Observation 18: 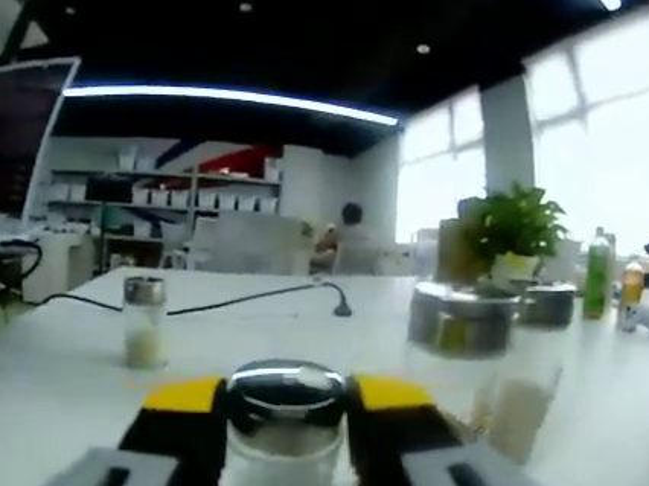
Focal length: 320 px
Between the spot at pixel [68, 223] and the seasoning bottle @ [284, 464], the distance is nineteen feet.
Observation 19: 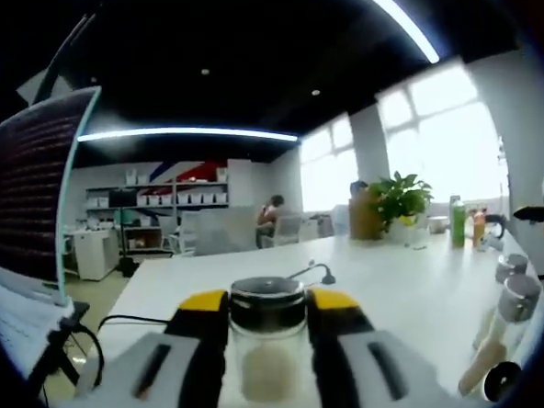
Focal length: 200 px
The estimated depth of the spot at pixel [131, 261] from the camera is eight feet.
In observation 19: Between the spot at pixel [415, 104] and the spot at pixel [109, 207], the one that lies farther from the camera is the spot at pixel [109, 207].
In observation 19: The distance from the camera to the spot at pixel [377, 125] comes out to eight feet.
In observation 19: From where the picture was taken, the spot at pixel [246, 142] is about seventeen feet away.
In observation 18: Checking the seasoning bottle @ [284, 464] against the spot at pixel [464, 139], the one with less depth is the seasoning bottle @ [284, 464].
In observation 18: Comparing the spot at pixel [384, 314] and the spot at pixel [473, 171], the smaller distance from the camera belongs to the spot at pixel [384, 314].
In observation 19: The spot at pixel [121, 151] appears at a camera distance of twelve feet.
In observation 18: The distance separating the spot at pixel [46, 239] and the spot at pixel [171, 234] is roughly five feet.
